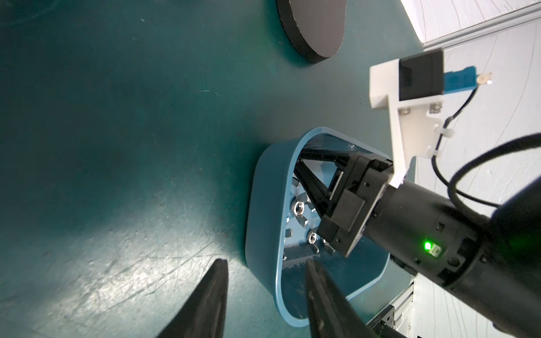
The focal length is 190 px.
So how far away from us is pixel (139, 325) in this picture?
13.9cm
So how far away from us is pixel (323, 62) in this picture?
27.0cm
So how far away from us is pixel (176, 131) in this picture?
15.1cm
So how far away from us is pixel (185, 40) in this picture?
15.3cm
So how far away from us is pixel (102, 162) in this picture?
12.3cm
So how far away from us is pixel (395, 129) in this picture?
12.6cm
